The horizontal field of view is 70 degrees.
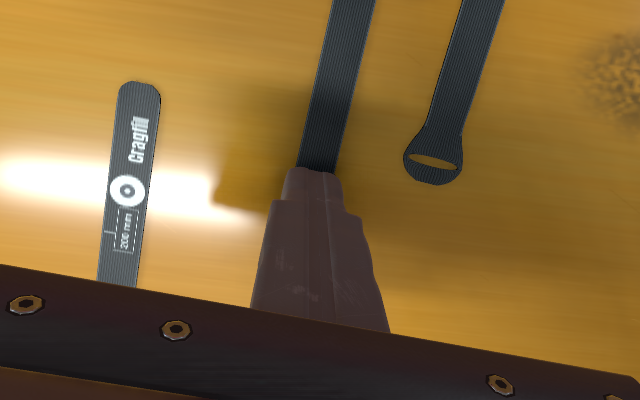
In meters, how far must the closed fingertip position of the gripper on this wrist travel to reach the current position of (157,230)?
0.064

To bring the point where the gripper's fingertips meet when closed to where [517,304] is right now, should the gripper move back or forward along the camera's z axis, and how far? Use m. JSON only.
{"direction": "forward", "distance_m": 0.021}

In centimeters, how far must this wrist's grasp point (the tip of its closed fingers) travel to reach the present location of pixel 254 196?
2.2

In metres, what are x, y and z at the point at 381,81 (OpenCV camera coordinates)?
(0.024, -0.047, 0.180)

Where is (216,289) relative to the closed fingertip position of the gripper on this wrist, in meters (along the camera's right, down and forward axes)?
(-0.040, 0.039, 0.010)

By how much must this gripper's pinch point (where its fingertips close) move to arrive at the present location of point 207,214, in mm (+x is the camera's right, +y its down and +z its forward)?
(-42, 7, 2)

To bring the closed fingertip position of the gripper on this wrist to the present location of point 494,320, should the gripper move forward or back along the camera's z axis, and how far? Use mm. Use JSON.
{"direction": "forward", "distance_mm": 22}

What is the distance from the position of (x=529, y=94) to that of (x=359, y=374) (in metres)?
0.158

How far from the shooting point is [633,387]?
80 millimetres

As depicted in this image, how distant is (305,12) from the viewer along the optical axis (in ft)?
0.567

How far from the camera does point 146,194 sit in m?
0.183

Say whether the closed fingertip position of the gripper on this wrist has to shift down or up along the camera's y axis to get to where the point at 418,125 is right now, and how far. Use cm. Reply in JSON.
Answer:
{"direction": "up", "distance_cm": 2.9}

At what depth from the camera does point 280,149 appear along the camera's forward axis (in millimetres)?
184

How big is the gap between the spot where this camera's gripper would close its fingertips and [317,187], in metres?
0.022

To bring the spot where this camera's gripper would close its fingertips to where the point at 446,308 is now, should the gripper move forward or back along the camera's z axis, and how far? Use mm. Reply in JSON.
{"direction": "forward", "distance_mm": 19}

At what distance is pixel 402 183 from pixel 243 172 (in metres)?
0.066

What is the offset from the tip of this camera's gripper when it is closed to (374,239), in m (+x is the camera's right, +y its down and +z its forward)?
(0.028, 0.018, 0.010)

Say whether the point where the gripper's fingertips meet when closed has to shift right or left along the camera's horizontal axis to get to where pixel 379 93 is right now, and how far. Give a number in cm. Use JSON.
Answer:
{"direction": "right", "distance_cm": 2.8}

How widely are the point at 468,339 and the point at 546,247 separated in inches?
2.13

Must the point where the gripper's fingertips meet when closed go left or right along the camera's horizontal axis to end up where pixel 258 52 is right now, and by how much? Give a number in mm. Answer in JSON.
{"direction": "left", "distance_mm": 19}
